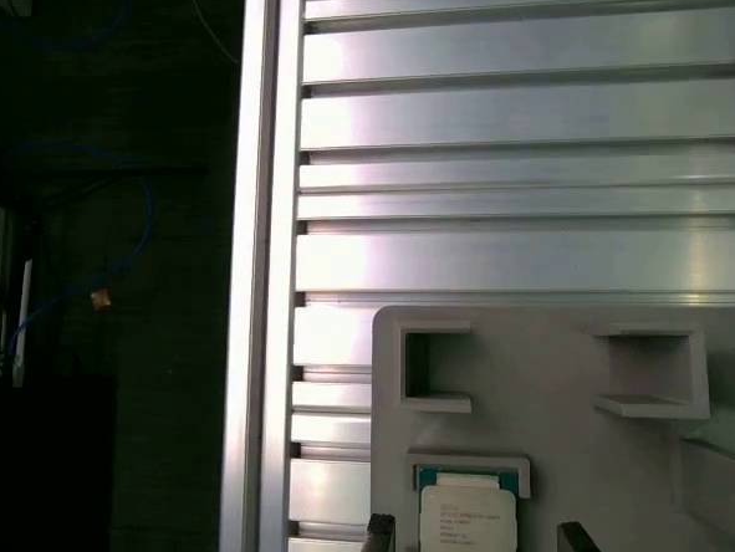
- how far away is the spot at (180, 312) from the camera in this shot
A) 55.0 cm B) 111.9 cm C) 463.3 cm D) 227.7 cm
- B) 111.9 cm
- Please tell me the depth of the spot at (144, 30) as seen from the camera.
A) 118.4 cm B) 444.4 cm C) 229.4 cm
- A) 118.4 cm
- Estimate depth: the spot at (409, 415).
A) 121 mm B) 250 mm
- B) 250 mm
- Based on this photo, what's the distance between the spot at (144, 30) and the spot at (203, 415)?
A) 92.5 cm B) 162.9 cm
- A) 92.5 cm
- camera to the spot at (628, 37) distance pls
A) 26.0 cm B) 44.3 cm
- A) 26.0 cm
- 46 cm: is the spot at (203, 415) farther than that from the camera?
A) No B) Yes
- B) Yes
